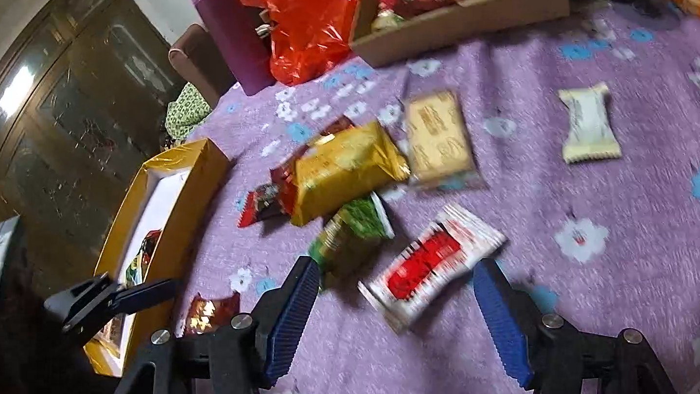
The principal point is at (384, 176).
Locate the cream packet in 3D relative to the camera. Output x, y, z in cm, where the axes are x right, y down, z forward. 11.1, -3.4, 14.0
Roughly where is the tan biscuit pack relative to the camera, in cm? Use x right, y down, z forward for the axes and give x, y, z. 2.8, -2.9, 18.6
